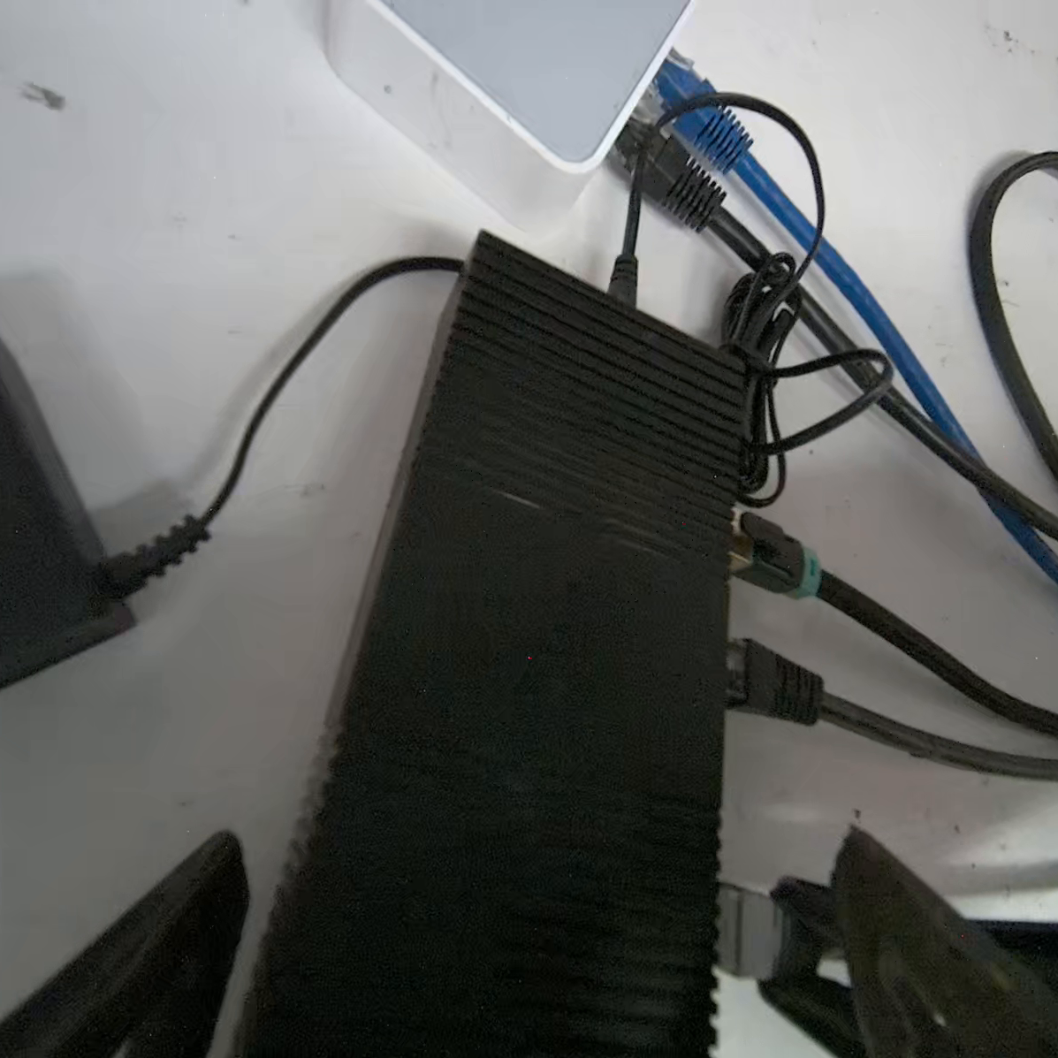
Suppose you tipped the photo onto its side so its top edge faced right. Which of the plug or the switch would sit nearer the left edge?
the plug
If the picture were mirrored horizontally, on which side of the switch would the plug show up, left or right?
left
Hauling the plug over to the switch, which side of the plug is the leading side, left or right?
left
